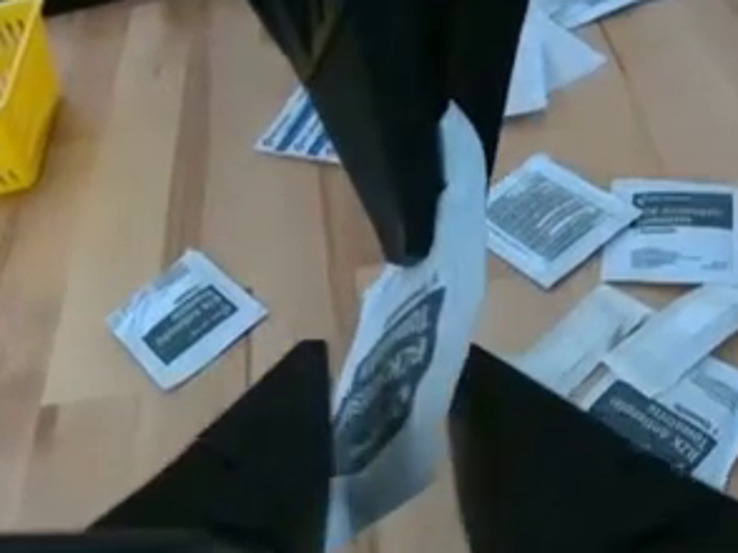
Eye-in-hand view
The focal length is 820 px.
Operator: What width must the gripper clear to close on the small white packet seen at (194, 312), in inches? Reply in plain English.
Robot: Width-wise, the small white packet seen at (194, 312) comes in at 2.0 inches.
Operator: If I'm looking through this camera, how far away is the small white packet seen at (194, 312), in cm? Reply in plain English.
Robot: The small white packet seen at (194, 312) is at a depth of 33.7 centimeters.
